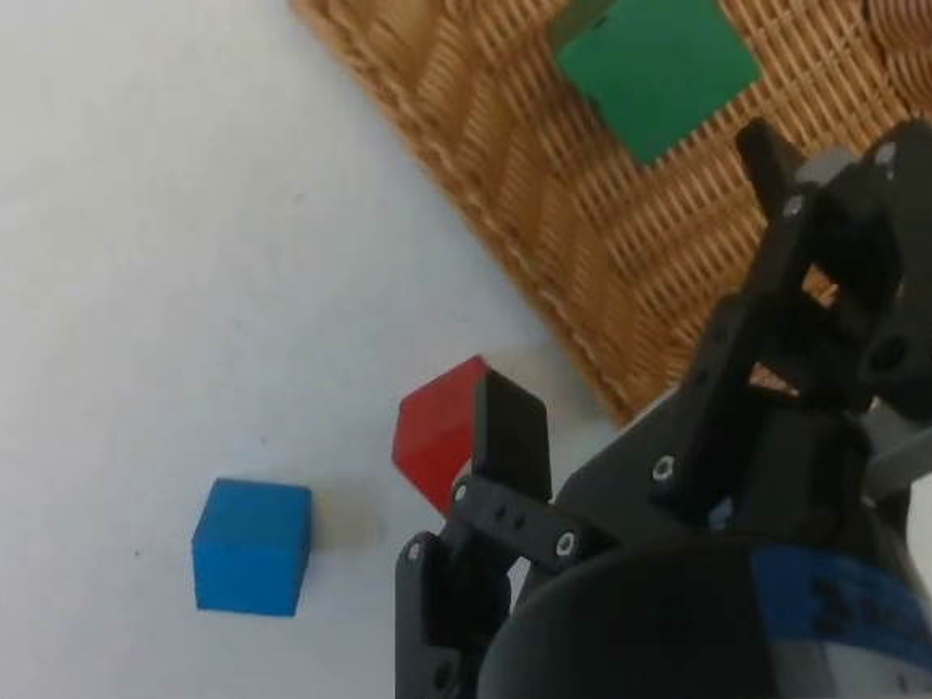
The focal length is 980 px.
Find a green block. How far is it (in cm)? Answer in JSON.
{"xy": [658, 63], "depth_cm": 31.3}
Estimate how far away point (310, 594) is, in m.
0.57
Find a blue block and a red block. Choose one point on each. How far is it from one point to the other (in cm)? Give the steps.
Blue block: at (250, 544), depth ~ 47.9 cm
Red block: at (436, 415), depth ~ 44.9 cm
Offset across the image ~ 11.1 cm
Depth offset = 47.9 - 44.9 = 3.0 cm
Total distance = sqrt(offset across the image**2 + depth offset**2) = sqrt(11.1**2 + 3.0**2) = 11.5 cm
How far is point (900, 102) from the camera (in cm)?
38.0
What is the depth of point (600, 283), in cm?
40.7
